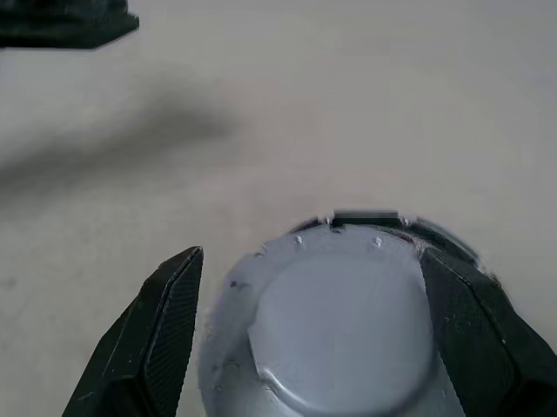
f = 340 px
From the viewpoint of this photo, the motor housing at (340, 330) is 4 inches away.
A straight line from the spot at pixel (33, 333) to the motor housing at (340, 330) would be 5 inches long.
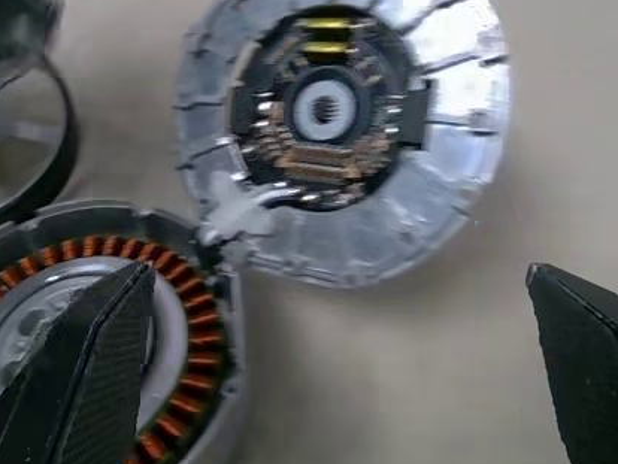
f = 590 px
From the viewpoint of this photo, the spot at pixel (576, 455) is 4 inches away.
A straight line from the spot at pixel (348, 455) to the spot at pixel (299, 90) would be 3 inches long.
